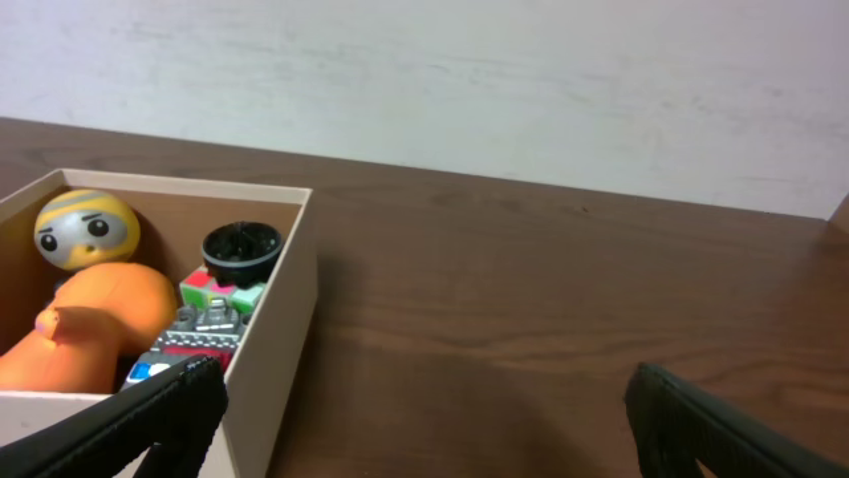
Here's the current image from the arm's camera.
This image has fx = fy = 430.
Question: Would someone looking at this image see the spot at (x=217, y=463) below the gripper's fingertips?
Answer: yes

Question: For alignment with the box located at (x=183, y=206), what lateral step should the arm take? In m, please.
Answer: left: 0.173 metres

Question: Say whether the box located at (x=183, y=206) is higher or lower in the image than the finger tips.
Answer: higher

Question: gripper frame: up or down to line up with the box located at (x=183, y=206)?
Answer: down

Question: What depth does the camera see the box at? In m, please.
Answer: 0.310 metres

